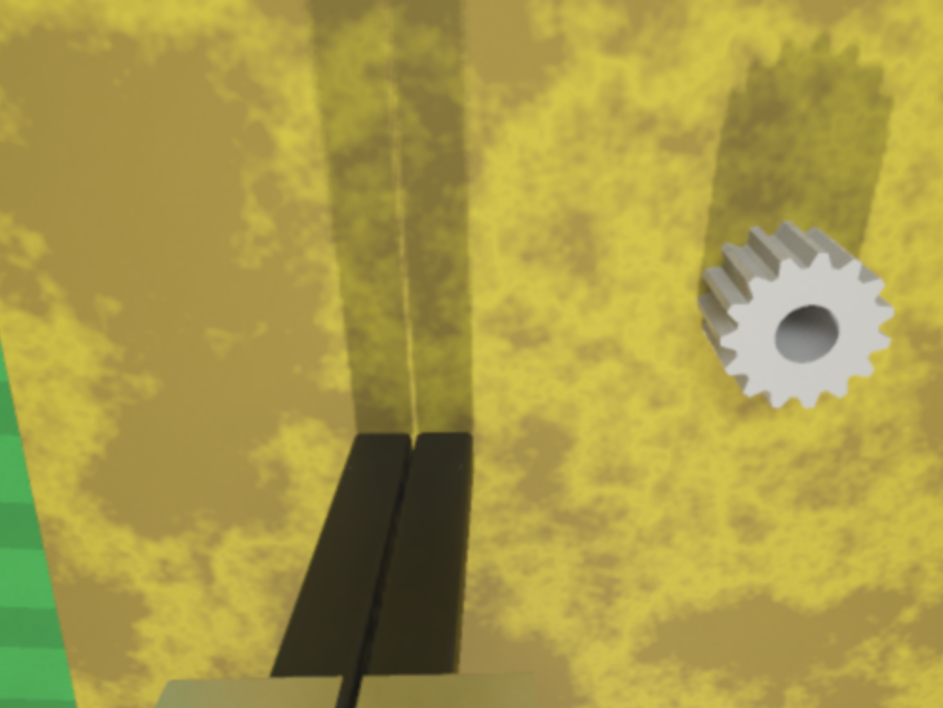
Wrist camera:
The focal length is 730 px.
Please say distance from gripper finger tip until the gear. (in mm)
Answer:
around 84 millimeters
Please say distance from gripper finger tip until point 708,667. (in mm)
Answer:
around 100 millimeters
Please say distance from gripper finger tip until point 685,665. (in mm)
Answer:
around 96 millimeters
